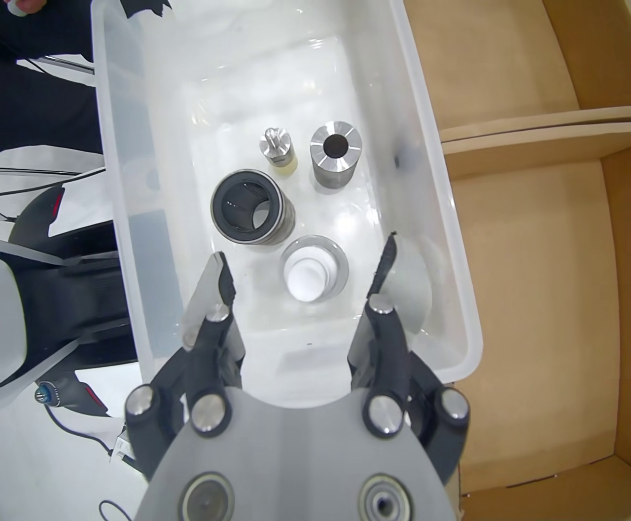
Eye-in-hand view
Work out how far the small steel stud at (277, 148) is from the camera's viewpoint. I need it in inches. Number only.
7.1
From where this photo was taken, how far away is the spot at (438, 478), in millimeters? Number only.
46
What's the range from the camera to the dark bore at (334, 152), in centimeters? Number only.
17.3
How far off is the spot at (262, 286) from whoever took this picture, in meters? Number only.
0.231
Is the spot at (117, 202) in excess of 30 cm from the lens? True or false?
False
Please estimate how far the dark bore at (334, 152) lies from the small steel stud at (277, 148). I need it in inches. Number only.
1.7
